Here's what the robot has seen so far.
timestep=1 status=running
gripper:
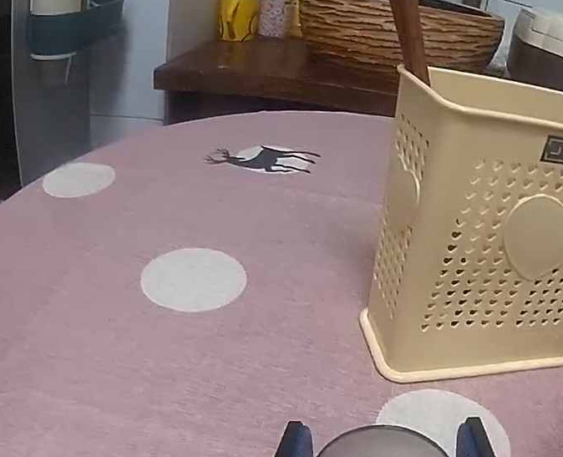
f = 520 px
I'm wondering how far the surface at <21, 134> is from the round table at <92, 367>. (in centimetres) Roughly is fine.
Around 62 cm, point to point.

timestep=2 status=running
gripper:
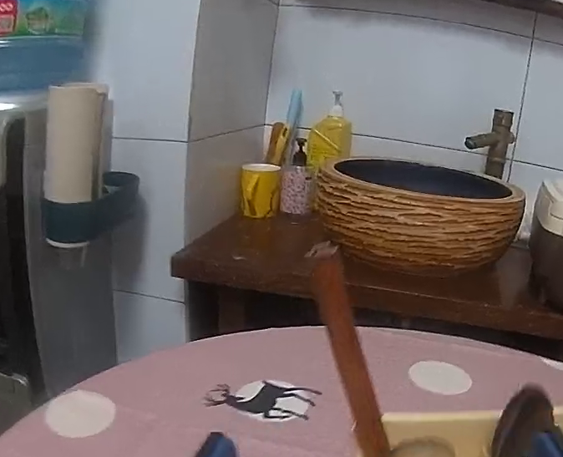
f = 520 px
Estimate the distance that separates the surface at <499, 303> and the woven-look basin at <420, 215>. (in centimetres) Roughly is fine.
That's roughly 19 cm.

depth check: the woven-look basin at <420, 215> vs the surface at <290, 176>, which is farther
the surface at <290, 176>

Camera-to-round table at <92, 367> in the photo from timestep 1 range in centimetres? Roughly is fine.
Roughly 26 cm from the viewpoint.

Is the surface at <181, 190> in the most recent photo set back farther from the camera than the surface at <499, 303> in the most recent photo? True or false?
true

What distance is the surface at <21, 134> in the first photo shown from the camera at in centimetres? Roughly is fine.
Roughly 74 cm.

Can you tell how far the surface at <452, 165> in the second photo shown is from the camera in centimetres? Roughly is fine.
Depth: 114 cm.

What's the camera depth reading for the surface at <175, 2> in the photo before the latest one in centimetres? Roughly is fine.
The camera is 86 cm from the surface at <175, 2> in the photo before the latest one.

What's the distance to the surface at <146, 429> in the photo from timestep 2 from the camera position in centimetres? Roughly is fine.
It's roughly 43 cm from the lens.

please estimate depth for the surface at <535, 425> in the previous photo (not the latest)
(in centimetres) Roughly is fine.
Approximately 24 cm.

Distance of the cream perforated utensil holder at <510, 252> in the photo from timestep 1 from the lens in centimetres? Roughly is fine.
Looks like 22 cm.

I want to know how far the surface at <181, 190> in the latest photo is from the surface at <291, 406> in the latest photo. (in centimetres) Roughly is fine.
That's roughly 52 cm.

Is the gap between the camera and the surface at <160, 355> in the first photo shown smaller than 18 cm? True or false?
false

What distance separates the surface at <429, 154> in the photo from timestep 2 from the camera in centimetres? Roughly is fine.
115 cm or so.

